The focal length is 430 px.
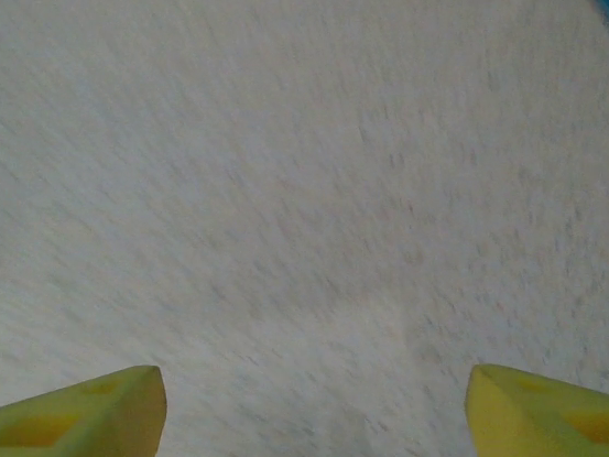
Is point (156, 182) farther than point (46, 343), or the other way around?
point (156, 182)

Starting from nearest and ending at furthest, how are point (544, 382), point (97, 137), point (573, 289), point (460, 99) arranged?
point (544, 382), point (573, 289), point (97, 137), point (460, 99)

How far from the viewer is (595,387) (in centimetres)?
21.4

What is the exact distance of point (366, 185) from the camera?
258mm

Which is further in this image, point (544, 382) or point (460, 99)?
point (460, 99)

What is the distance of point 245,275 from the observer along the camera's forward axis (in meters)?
0.23

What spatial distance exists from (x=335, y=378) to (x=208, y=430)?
0.06m

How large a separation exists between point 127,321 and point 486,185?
0.716ft

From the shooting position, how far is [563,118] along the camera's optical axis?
0.29 metres

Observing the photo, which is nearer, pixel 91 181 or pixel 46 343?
pixel 46 343

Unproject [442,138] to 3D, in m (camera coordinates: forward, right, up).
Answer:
(0.275, 0.088, 0.058)

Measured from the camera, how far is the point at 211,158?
26.2 centimetres

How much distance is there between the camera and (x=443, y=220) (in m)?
0.25

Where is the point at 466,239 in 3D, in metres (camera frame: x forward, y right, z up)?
(0.246, 0.093, -0.006)

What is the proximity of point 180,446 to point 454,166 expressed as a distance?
21.5 cm

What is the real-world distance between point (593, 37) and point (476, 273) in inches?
8.80

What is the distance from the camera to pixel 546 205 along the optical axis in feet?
0.84

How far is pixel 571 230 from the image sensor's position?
0.25m

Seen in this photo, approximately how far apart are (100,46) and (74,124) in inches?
2.63

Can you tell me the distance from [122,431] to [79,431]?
1.1 cm

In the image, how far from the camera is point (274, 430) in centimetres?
20.1

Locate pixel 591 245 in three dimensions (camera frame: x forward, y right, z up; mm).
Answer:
(247, 168, -10)

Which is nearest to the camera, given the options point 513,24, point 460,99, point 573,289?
point 573,289
